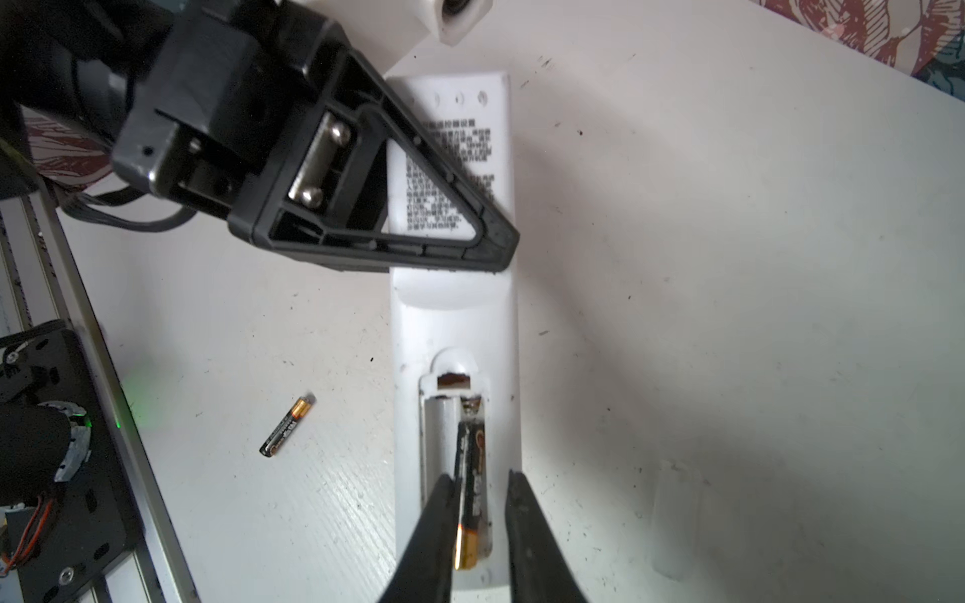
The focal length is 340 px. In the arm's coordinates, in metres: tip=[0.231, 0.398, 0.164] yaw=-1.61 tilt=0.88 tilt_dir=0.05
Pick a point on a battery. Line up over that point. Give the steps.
Battery: at (303, 403)
Where the gripper would land: (485, 482)
Error right in the picture ≈ -0.147 m
Error up in the picture ≈ 0.043 m
Picture right, in the arm's axes = (cos(yaw), sin(yaw)) = (cos(-1.61), sin(-1.61)) = (-0.039, -0.999)
Picture up, in the arm's axes = (-sin(yaw), cos(yaw)) = (0.999, -0.039)
Move = error right · picture right + error up · picture up = -0.147 · (-0.039, -0.999) + 0.043 · (0.999, -0.039) = (0.049, 0.145) m
Goal = tip + move = (0.231, 0.398) + (0.049, 0.145) = (0.280, 0.543) m
Distance to move = √(0.049² + 0.145²) = 0.153 m
Lined up before moving (within 0.02 m)? 0.153 ≥ 0.02, so no
